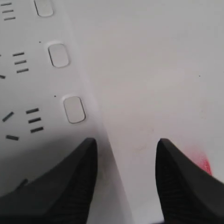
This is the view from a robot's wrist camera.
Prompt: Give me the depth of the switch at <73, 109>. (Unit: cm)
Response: 15.6 cm.

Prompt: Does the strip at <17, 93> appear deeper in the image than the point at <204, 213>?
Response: Yes.

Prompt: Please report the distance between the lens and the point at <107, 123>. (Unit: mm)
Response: 186 mm.

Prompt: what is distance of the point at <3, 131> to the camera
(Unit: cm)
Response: 14.7 cm.

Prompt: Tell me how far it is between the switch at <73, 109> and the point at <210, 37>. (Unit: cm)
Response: 15.8 cm.

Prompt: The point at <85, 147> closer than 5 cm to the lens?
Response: No.

